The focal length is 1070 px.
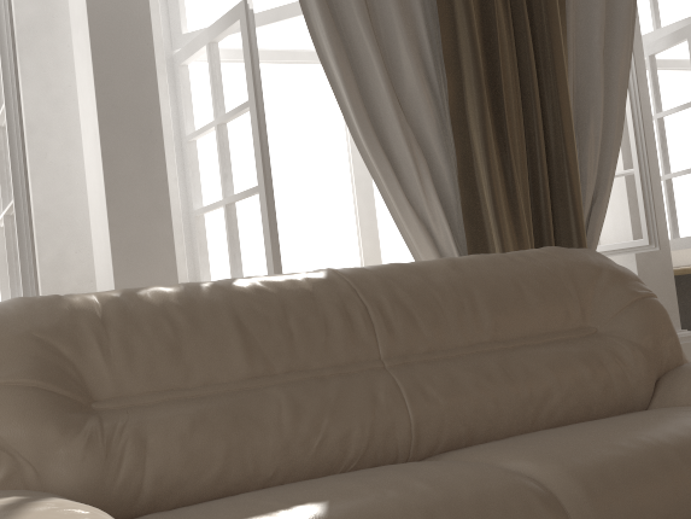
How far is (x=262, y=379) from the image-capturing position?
2267 mm

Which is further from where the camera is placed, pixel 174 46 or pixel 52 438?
pixel 174 46

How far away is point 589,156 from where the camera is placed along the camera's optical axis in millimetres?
3732

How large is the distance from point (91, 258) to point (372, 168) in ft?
3.32

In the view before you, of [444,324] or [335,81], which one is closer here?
[444,324]

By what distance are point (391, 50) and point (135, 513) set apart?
1880 millimetres

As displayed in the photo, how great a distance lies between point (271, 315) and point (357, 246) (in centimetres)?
193

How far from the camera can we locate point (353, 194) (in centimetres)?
427

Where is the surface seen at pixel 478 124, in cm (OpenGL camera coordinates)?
(42, 43, -339)

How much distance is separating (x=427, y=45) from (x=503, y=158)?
17.6 inches

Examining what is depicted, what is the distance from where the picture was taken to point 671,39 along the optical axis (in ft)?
14.5

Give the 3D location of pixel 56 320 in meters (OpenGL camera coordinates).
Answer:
(-0.58, -0.12, -2.19)

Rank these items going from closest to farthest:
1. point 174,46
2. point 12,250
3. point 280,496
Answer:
point 280,496, point 12,250, point 174,46

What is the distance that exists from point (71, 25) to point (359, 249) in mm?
1395

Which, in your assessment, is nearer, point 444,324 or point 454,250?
point 444,324

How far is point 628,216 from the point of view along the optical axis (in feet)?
14.1

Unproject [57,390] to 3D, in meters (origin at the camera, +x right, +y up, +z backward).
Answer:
(-0.54, -0.25, -2.07)

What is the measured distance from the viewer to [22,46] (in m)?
3.61

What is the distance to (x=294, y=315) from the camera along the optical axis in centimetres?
237

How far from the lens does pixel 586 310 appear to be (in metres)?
2.72

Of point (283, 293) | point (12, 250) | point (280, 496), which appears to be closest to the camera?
point (280, 496)

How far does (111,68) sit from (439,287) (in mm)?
1399

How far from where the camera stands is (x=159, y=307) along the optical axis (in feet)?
7.52
